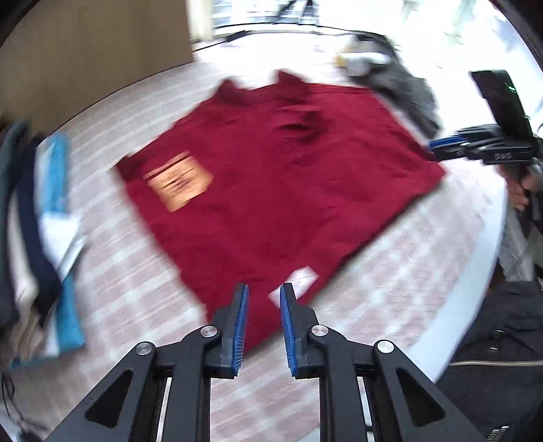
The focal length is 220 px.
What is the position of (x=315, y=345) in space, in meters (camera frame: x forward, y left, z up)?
(0.069, -0.017, -0.045)

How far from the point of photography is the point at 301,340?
0.239 ft

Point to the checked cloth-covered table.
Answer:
[401, 261]

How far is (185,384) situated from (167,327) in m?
0.178

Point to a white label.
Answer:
[296, 281]

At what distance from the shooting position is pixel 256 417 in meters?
0.154

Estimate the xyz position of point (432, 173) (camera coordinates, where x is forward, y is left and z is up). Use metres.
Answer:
(0.314, -0.299, 0.092)

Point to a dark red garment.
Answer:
(279, 191)

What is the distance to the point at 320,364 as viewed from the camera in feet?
0.202

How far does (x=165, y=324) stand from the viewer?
0.191m

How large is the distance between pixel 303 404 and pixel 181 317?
0.162 metres

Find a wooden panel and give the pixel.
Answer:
(93, 54)

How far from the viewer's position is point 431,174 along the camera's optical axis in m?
0.314

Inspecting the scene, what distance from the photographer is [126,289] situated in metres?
0.198

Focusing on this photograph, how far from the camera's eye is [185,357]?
2.29 inches

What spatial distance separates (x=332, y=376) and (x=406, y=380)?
29mm

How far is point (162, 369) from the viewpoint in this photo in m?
0.057
